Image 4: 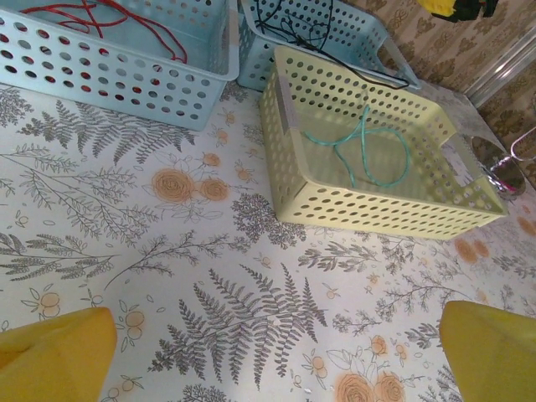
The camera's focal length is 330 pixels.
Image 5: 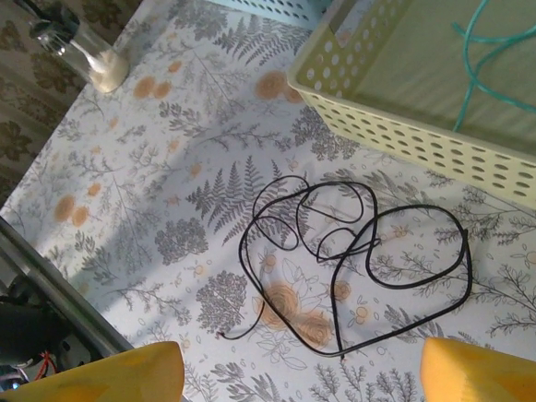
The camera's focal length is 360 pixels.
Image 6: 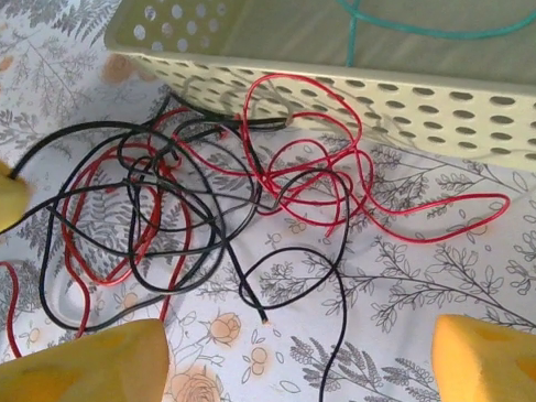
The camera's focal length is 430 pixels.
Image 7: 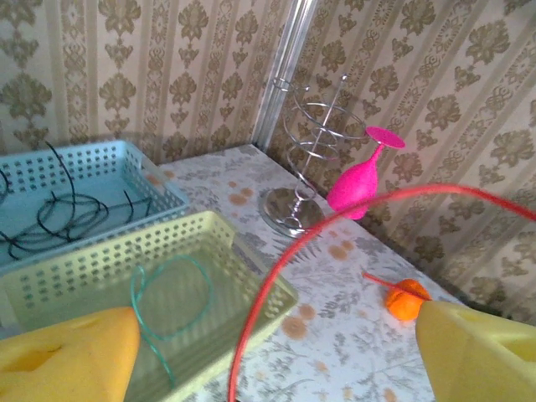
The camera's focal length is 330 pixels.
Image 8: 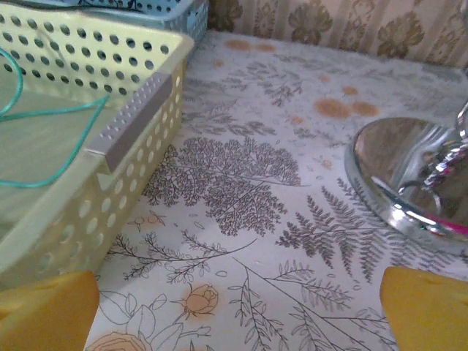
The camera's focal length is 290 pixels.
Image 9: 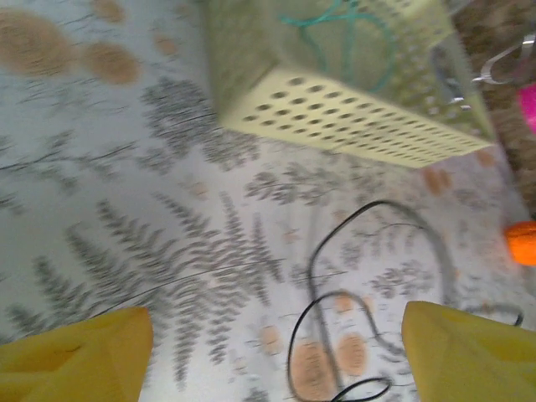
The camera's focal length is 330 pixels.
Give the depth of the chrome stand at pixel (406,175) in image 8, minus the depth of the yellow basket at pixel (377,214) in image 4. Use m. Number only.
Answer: -0.116
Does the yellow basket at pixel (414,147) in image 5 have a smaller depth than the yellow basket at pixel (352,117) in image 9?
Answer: No
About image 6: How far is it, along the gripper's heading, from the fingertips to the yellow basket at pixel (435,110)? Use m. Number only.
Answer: 0.108
